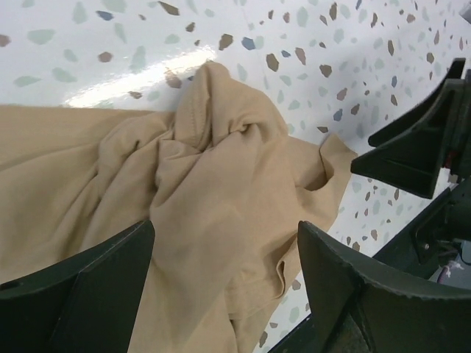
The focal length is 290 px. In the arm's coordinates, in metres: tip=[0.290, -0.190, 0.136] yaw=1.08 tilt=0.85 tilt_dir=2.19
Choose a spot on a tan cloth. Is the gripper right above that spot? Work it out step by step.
Tan cloth: pixel (224, 187)
Where the gripper would land: (194, 208)
Offset right in the image ≈ 0.025 m
Offset up in the image ≈ 0.012 m
Image right, in the arm's axes = (cos(yaw), sin(yaw)) = (cos(1.08), sin(1.08)) = (0.471, 0.882)
Image up, in the arm's axes = (-sin(yaw), cos(yaw)) = (-0.882, 0.471)
Move = offset right * image right + offset up * image up = 0.025 * (0.471, 0.882) + 0.012 * (-0.882, 0.471) = (0.001, 0.028) m
Target = tip + move = (0.290, -0.190) + (0.001, 0.028) = (0.291, -0.162) m
Distance to move = sqrt(0.001^2 + 0.028^2) = 0.028 m
Lined up (within 0.02 m)? 0.028 >= 0.02, so no
